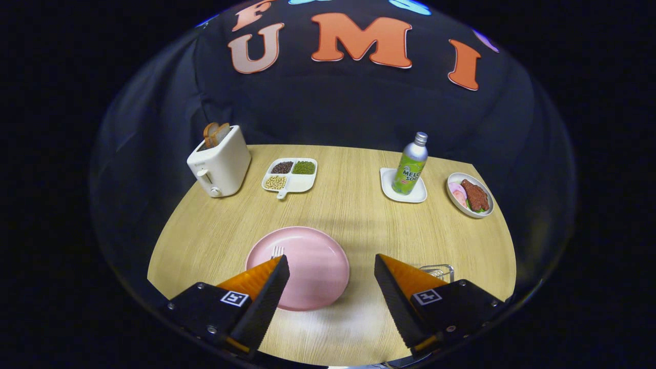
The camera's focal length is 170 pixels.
Does the point at column 460, row 175 sit beyond the 20 cm mark from the camera? (yes/no)
Yes
Does the pink plate at column 312, row 271 sit beyond the 21 cm mark from the camera? (yes/no)
Yes
Does the wooden table at column 348, row 205 sit beyond the 30 cm mark from the camera? (yes/no)
Yes
Does the point at column 226, row 237 sit beyond the 80 cm mark from the camera? (yes/no)
No
Does the point at column 340, row 222 sit beyond the 20 cm mark from the camera? (yes/no)
Yes
Does the point at column 373, row 292 sit beyond the 40 cm mark from the camera? (yes/no)
No
i need the depth for the point at column 223, row 222
37.0 cm
Between the pink plate at column 312, row 271 and the wooden table at column 348, row 205, what's the distance?
20.4 cm
